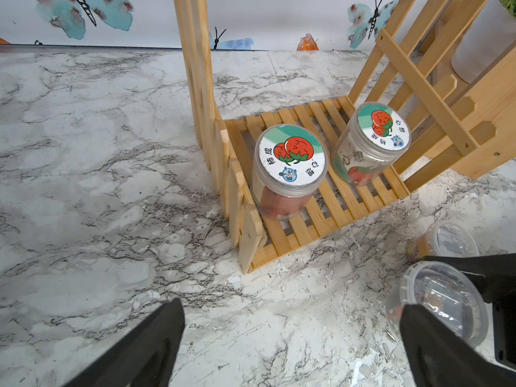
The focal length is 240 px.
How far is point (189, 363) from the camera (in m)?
0.244
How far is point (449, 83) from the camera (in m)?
0.293
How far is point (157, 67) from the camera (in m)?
0.403
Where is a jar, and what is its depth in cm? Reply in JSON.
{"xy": [289, 156], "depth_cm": 25.7}
